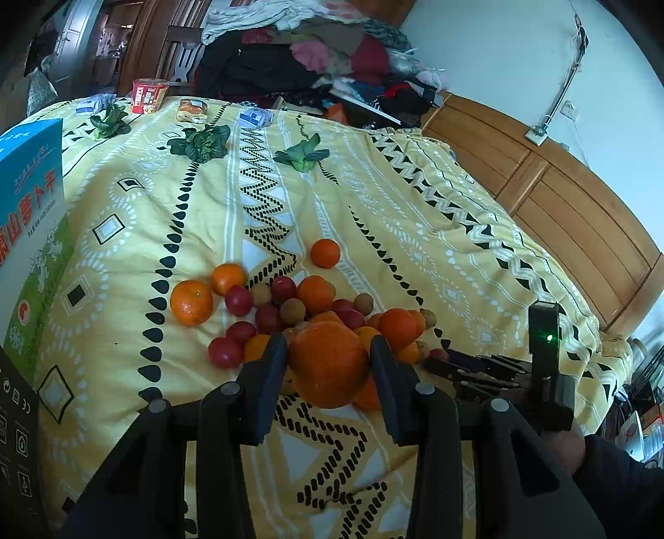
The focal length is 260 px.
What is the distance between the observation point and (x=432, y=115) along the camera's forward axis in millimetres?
1143

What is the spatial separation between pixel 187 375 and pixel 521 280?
61.1 cm

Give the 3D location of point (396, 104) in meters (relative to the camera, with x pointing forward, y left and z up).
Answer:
(1.132, -0.359, 0.939)

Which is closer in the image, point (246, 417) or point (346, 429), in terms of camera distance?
point (246, 417)

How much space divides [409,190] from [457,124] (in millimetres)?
723

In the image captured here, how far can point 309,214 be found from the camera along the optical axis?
40.7 centimetres

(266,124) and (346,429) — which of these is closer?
(346,429)

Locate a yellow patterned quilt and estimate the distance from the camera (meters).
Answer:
[415, 216], 0.595 meters

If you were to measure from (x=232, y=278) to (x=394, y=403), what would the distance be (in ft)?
0.701

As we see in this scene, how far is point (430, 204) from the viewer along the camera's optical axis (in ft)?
2.160

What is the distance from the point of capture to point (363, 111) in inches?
45.15

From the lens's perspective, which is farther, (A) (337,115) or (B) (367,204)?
(A) (337,115)

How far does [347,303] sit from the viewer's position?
28.0 centimetres

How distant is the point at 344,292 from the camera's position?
0.311 m

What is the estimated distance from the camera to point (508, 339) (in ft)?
1.065

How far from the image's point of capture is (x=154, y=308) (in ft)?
0.616

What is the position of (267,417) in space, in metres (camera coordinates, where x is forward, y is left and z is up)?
(0.073, 0.021, -0.047)

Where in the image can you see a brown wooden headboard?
[572,207]

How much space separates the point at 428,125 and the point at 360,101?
0.399m
